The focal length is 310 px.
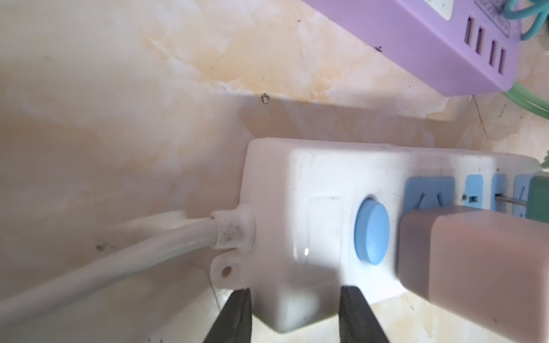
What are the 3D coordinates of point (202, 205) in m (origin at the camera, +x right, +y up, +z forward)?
(-0.023, -0.010, 0.107)

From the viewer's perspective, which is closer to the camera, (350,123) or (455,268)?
(455,268)

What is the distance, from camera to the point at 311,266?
0.306ft

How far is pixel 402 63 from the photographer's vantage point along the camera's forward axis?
143mm

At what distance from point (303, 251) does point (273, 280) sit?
11mm

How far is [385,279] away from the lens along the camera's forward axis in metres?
0.111

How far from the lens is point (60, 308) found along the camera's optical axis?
92 mm

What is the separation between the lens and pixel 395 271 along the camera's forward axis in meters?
0.113

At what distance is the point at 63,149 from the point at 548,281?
124 mm

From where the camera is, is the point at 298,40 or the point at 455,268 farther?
the point at 298,40

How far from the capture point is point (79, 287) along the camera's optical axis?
9.3 cm

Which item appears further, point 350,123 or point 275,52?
point 350,123

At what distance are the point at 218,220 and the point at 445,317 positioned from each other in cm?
16.2

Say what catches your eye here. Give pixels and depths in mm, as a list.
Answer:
- blue switch (372, 234): 100 mm

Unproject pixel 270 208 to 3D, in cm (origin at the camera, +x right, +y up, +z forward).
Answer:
(-0.1, -0.9, 9.3)

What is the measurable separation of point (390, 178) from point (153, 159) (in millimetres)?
78

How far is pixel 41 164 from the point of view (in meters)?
0.085

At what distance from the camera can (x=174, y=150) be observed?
0.328 ft
